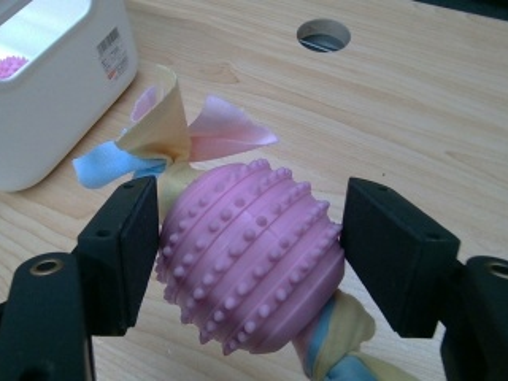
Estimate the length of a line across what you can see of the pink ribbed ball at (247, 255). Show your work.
Physical size ≈ 4.5 cm
Endpoints: (184, 192), (310, 318)
Apparent size = √((310 - 184)² + (318 - 192)²) = 178 px
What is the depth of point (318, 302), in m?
0.083
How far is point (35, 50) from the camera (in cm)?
33.2
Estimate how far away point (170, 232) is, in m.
0.092
